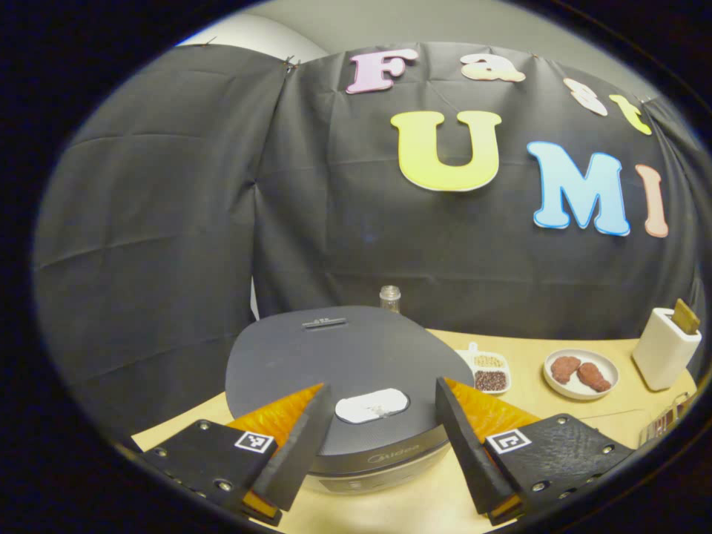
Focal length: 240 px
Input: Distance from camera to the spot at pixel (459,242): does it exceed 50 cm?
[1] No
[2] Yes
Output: 2
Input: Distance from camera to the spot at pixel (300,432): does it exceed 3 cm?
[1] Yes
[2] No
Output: 1
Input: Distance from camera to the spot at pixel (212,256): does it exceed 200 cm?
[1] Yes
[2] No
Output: 2
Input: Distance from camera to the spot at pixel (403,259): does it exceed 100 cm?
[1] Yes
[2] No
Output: 2
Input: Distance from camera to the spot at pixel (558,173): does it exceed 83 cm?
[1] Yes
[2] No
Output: 2
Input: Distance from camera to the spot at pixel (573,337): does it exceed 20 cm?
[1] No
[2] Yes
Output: 2
